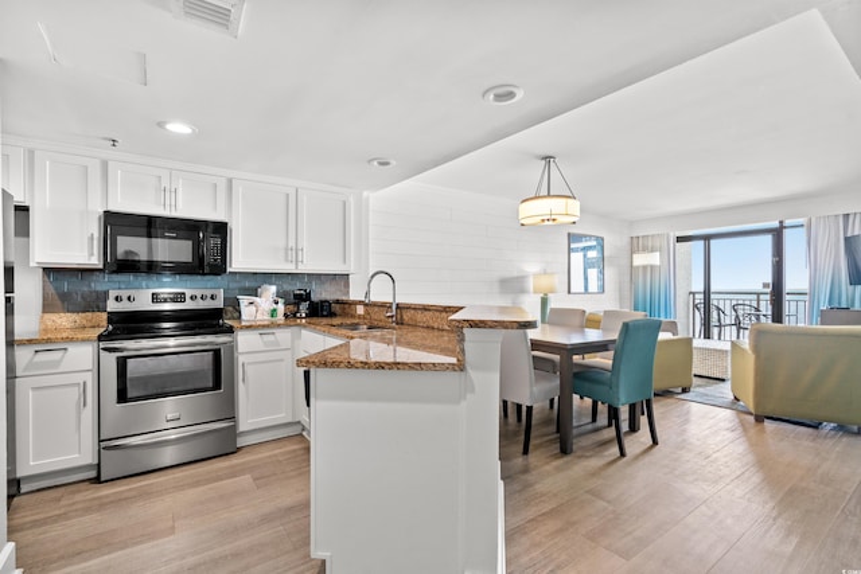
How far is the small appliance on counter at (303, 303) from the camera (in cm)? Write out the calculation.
Edges: (302, 288), (302, 318)
True size ≈ 26.9 cm
Size in pixels = 318 − 288 = 30 px
Focal length ≈ 410 px
Distance = focal length × true size / size in pixels = 410 × 26.9 / 30 = 367.6 cm
